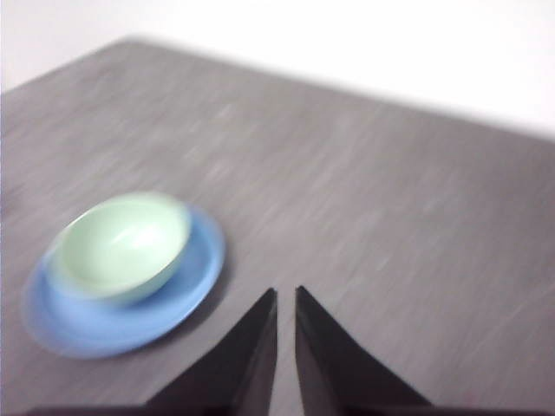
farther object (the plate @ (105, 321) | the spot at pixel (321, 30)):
the spot at pixel (321, 30)
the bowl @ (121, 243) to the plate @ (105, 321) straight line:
97 mm
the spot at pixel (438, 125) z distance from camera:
707 mm
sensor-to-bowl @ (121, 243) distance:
468 mm
